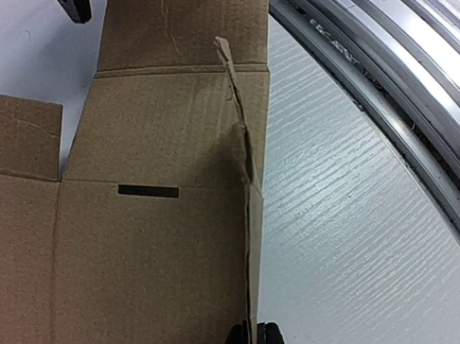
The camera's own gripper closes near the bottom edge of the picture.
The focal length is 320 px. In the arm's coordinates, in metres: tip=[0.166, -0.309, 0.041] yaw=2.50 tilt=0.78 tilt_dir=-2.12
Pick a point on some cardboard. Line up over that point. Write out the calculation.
Cardboard: at (113, 279)
Going straight down, the gripper lands at: (261, 324)
Error right in the image ~ -0.063 m
Error up in the image ~ 0.018 m
Image right, in the arm's axes = (cos(yaw), sin(yaw)) = (cos(2.50), sin(2.50)) = (-0.801, 0.598)
Image up, in the arm's axes = (-sin(yaw), cos(yaw)) = (-0.598, -0.801)
Move = error right * image right + error up * image up = -0.063 * (-0.801, 0.598) + 0.018 * (-0.598, -0.801) = (0.040, -0.052) m
New position = tip + move = (0.166, -0.309) + (0.040, -0.052) = (0.206, -0.361) m
Length of the move = sqrt(0.040**2 + (-0.052)**2) = 0.066 m
Lined up before the move (within 0.02 m)? 0.066 >= 0.02, so no
